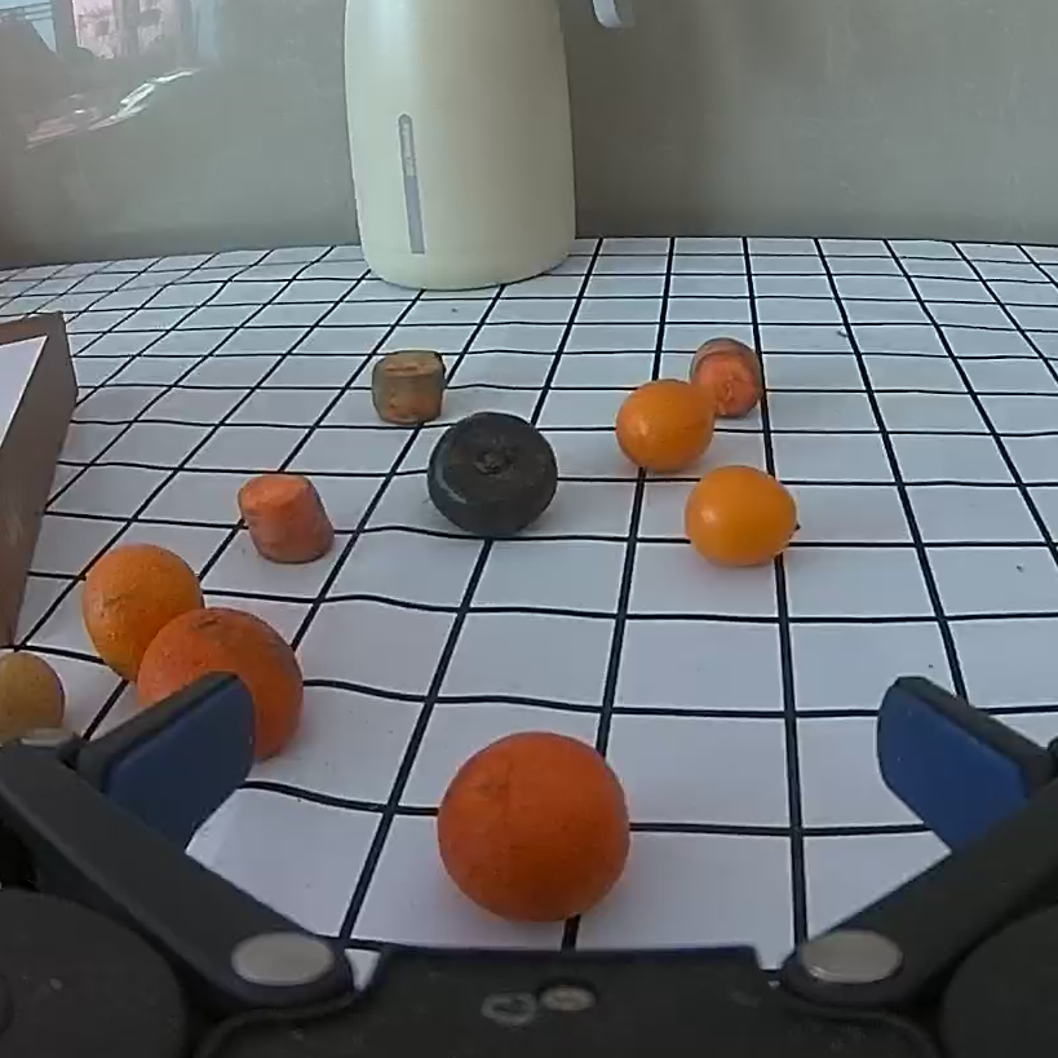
In photo terms, if a rope tied to the carrot stub is pulled leftwards, does the carrot stub move away from the centre or toward the centre?
away from the centre

To bring the cream jug into the middle of the view after focusing on the carrot stub, should I tell the operator to pan left or right?
right

Pushing the small yellowish fruit at pixel (16, 698) over toward the lone orange at pixel (532, 827): left or right, camera view?
right

To make the cream jug bump the small yellowish fruit at pixel (16, 698) by a sideways shove, should the shove go rightward or leftward, as the camera sees it?
leftward

If the dark round fruit at pixel (494, 474) were picked up and set down right beside the lone orange at pixel (532, 827), would it have moved mostly toward the camera or away from the camera?
toward the camera

